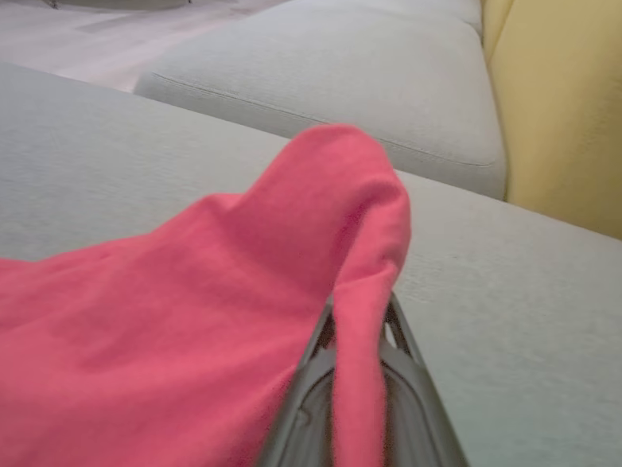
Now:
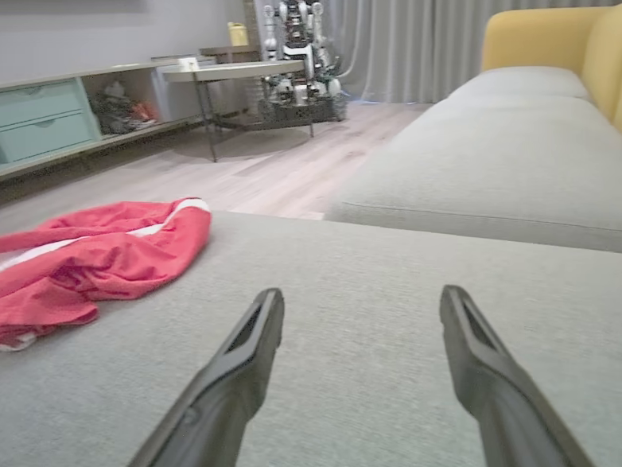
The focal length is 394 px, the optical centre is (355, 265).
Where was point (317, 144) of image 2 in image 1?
[194, 12]
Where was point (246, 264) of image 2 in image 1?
out of view
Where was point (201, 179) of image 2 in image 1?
[29, 26]
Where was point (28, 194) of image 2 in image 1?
out of view
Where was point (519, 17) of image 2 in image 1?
out of view
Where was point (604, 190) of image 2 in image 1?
[433, 113]
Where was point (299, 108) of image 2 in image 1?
out of view
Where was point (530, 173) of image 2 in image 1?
[369, 81]
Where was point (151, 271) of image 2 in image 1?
out of view
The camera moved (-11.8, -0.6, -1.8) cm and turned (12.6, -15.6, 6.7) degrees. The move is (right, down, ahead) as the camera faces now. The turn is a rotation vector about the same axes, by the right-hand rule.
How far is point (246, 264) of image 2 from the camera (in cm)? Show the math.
Same point in image 1: out of view, so can't triangulate
Estimated depth ≈ 37.8 cm
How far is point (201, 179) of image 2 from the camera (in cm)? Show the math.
Same point in image 1: (29, 26)
Lens distortion: too large to triangulate
Estimated depth ≈ 190.2 cm
